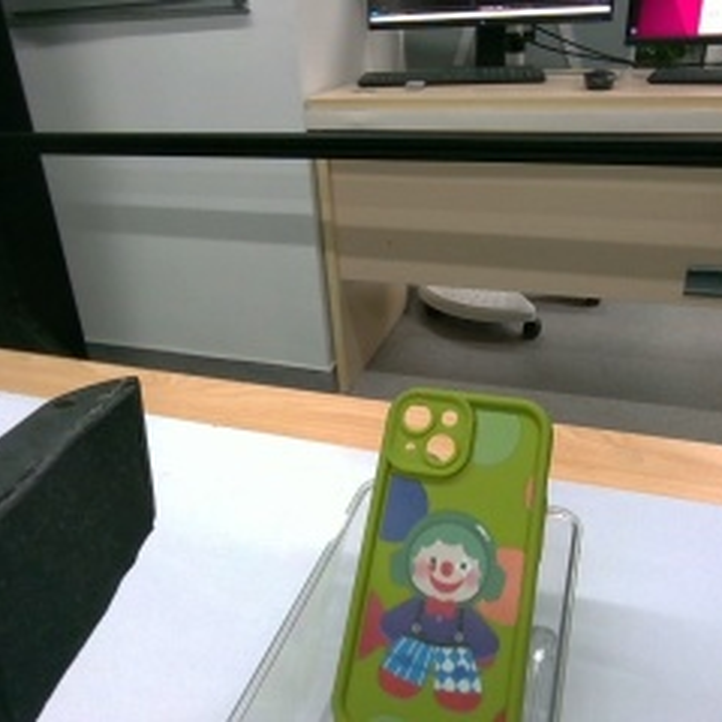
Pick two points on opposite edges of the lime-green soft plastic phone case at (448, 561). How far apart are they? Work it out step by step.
Real size ≈ 7.5 cm
Endpoints: (361, 551), (538, 572)
Apparent size = √((538 − 361)² + (572 − 551)²) = 178 px
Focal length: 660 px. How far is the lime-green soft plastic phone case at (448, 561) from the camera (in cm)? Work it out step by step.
Distance from the camera = focal length × real size ÷ apparent size = 660 × 7.5 ÷ 178 = 27.8 cm
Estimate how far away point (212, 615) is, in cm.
33.4
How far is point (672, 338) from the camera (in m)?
1.970
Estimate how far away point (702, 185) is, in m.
1.251
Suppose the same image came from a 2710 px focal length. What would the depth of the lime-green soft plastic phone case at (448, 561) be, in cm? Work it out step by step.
Distance from the camera = focal length × real size ÷ apparent size = 2710 × 7.5 ÷ 178 = 114.2 cm
